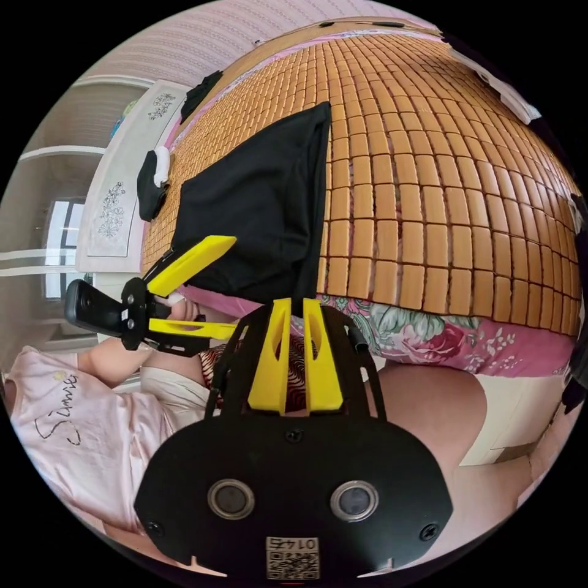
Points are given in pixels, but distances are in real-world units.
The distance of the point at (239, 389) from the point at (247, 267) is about 165 mm.
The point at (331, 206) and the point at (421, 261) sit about 97 mm from each other.
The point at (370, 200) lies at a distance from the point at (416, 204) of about 40 mm.
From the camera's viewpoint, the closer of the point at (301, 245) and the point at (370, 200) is the point at (370, 200).
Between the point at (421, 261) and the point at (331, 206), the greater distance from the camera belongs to the point at (331, 206).
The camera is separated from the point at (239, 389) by 61 mm.
